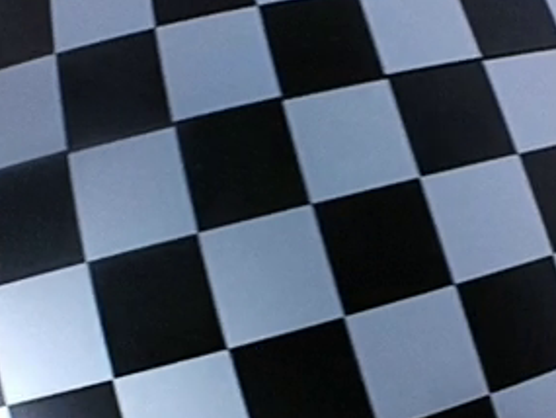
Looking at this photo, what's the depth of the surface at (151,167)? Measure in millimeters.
Maybe 182 millimeters.
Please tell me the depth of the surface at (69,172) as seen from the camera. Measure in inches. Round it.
Roughly 7 inches from the viewpoint.
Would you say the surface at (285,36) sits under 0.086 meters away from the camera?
no
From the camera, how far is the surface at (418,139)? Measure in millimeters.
About 186 millimeters.
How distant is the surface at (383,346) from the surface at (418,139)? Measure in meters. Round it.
I get 0.06 meters.
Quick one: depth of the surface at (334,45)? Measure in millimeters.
193 millimeters.
